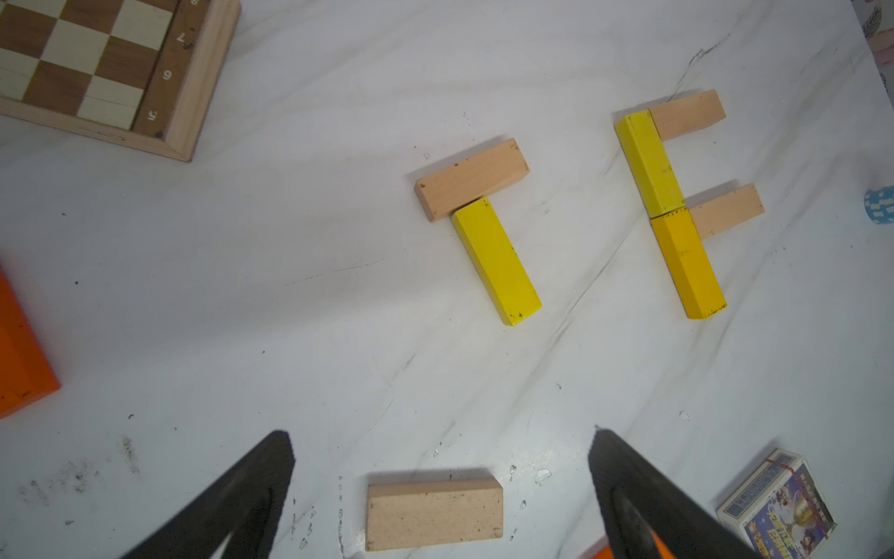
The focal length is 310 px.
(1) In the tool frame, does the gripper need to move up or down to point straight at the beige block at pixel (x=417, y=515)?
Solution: down
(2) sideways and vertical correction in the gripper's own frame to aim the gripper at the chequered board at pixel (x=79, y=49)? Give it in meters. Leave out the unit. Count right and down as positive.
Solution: [-0.207, -0.113]
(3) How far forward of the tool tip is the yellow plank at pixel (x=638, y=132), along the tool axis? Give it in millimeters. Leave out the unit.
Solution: 238
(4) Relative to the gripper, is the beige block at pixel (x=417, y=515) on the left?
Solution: yes
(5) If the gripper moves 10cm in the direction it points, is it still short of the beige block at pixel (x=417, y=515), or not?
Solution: no
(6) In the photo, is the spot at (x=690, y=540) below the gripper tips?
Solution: yes
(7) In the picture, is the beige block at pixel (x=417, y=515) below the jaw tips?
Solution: yes
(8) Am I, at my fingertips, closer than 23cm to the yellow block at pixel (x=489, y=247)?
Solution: yes
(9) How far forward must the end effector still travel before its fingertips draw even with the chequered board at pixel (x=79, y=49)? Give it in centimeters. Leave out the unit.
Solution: 15.0
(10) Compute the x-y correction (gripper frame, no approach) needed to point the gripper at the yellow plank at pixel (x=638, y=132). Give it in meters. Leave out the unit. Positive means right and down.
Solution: [0.173, -0.066]
